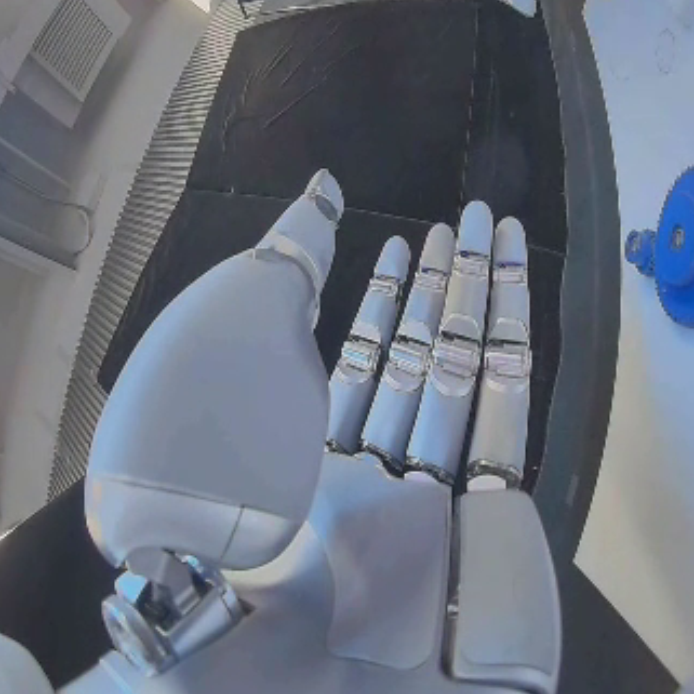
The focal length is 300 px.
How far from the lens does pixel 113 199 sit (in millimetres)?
1174

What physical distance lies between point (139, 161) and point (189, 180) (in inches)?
23.44

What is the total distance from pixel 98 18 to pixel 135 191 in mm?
1197

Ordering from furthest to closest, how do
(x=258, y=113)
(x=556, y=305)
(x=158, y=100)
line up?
(x=158, y=100), (x=258, y=113), (x=556, y=305)

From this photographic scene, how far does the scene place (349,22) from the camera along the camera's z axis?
83.3 cm

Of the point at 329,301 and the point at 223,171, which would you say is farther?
the point at 223,171

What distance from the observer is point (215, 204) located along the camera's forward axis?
92.5 centimetres

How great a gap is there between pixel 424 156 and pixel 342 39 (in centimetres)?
55.7

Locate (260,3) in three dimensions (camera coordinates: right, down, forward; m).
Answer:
(-0.400, -1.434, 1.030)

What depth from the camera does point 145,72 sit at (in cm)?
120.3

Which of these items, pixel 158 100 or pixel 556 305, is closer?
pixel 556 305

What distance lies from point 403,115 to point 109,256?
4.868 feet

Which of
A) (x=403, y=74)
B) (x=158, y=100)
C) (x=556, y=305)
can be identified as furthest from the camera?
(x=158, y=100)

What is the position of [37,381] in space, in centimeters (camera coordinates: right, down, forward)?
(-174.2, 26.0, 107.4)

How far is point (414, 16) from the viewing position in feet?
2.46

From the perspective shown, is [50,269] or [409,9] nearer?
[409,9]

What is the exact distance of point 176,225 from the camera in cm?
97.6

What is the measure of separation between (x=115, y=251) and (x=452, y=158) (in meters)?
1.53

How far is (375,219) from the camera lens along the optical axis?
0.74 m

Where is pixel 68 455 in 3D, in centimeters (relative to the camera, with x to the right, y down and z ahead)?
(-142.8, 54.5, 106.9)

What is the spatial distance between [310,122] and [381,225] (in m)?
0.41

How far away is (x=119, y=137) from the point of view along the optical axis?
3.889 ft

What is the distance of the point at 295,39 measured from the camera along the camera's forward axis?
35.74 inches
